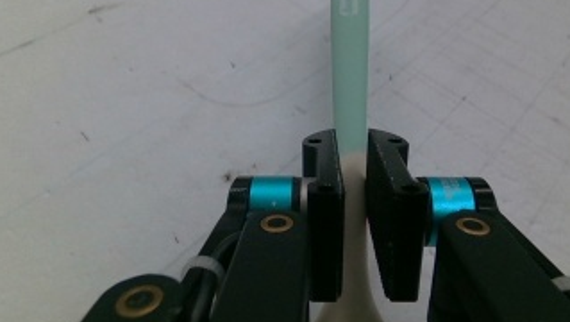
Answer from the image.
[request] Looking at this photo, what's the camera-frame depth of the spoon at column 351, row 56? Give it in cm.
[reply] 12.4 cm
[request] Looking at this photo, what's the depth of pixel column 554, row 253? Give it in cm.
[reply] 12.6 cm
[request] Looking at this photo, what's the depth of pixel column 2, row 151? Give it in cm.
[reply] 14.4 cm
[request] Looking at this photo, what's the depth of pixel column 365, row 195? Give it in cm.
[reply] 10.3 cm
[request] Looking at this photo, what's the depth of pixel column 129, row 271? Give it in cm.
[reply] 12.1 cm
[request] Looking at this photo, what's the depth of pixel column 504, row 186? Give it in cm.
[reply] 14.1 cm
